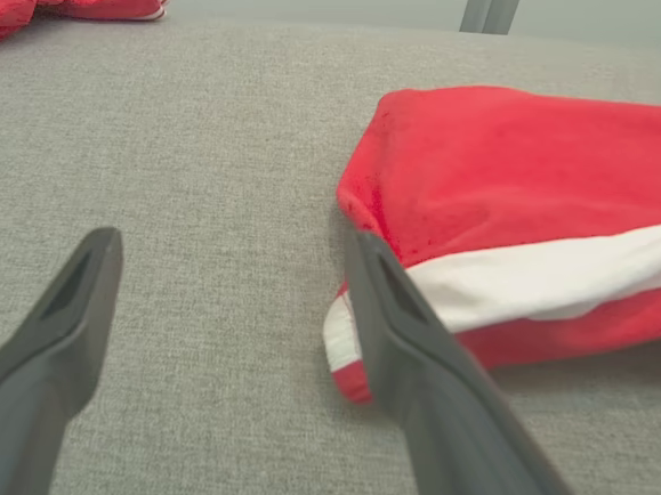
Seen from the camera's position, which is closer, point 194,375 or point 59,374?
point 59,374

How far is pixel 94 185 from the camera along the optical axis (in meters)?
0.243

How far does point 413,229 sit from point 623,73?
0.297 meters

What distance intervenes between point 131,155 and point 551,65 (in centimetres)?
29.8

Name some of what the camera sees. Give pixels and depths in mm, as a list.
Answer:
- garment (628, 213): 198 mm

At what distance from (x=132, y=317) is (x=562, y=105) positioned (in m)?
0.190

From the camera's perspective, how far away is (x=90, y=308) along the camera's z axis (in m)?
0.080

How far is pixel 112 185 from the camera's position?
0.245 metres

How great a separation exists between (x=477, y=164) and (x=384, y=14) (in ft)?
1.988

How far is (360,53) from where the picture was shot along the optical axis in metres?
0.391

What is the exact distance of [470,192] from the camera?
0.663 feet

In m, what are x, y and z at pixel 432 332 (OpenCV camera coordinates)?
(0.014, 0.012, 0.086)

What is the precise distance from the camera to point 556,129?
0.754ft

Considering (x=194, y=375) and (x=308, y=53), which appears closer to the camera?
(x=194, y=375)

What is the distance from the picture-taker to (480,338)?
0.183 meters

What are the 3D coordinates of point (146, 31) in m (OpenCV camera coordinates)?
(-0.135, -0.162, 0.391)

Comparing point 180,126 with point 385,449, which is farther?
point 180,126

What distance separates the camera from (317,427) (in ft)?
0.602
